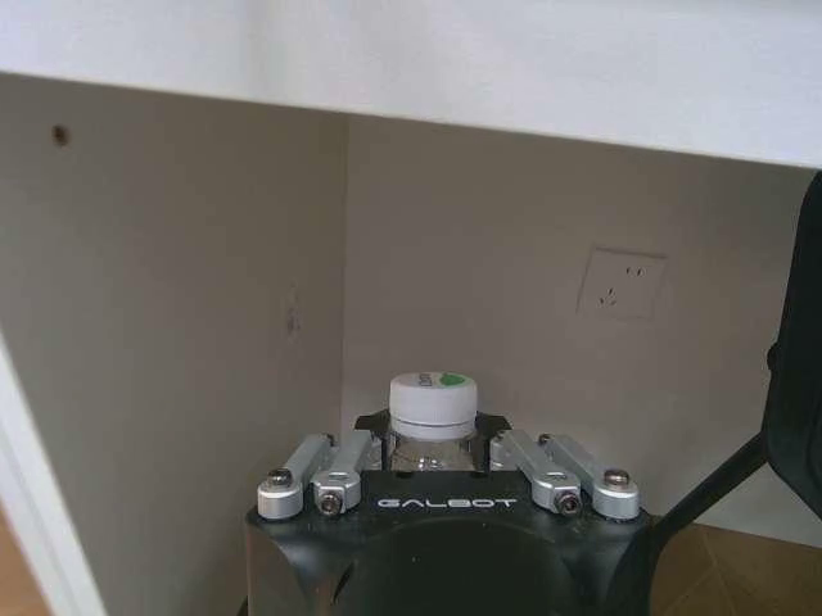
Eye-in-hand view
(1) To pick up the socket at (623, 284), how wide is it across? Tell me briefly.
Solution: The true width of the socket at (623, 284) is 3.4 inches.
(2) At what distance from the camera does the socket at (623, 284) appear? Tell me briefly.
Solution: The socket at (623, 284) sits 21.9 inches from the camera.
